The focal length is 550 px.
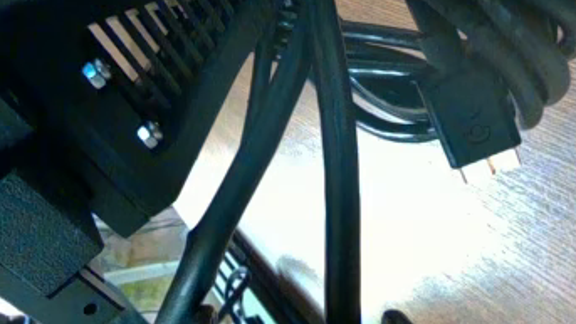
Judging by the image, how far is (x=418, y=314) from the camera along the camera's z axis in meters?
0.334

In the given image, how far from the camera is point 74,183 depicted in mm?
125

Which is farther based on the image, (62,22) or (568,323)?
(568,323)

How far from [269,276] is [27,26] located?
40.6cm

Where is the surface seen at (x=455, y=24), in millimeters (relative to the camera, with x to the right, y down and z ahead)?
(35, -29, 112)

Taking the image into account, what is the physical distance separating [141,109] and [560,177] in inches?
7.73

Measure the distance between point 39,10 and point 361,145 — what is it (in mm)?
275

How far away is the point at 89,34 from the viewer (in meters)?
0.120

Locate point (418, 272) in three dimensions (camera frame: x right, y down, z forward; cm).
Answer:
(7.9, 6.7, 33.1)

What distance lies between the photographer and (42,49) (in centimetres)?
11.4

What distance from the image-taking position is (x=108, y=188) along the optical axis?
0.134m

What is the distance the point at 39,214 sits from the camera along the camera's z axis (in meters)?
0.104

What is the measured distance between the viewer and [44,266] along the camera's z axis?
10.9 centimetres

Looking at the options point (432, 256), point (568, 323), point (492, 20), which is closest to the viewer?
point (492, 20)

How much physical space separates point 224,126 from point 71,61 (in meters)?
0.438

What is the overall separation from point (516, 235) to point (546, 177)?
1.38 inches

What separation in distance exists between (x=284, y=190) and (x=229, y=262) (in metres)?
0.098

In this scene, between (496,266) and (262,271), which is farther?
(262,271)

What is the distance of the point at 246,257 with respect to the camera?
19.98 inches

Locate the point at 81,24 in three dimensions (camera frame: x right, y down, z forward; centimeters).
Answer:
(-4.5, -3.0, 11.8)

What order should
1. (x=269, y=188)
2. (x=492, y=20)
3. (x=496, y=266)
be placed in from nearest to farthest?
(x=492, y=20) → (x=496, y=266) → (x=269, y=188)

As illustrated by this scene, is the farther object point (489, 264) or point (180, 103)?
point (489, 264)

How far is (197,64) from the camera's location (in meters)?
0.143
